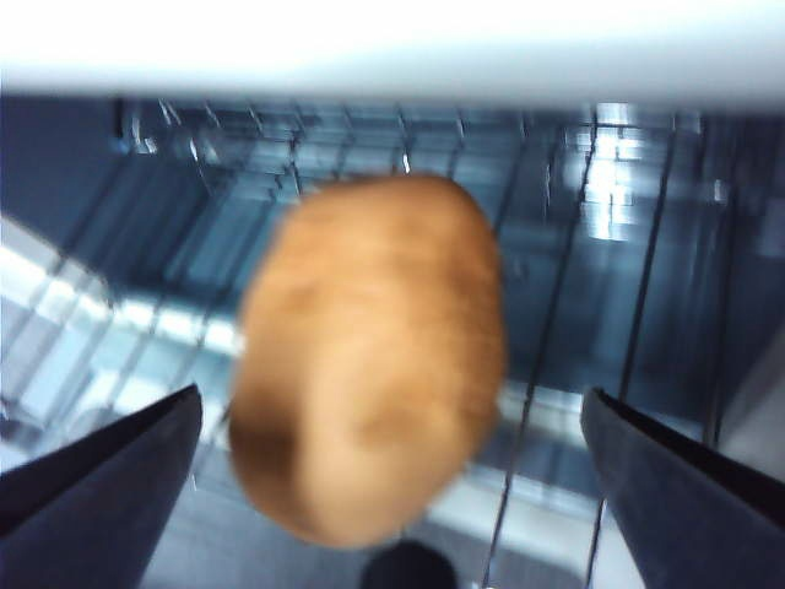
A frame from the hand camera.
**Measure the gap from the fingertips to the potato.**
38 millimeters

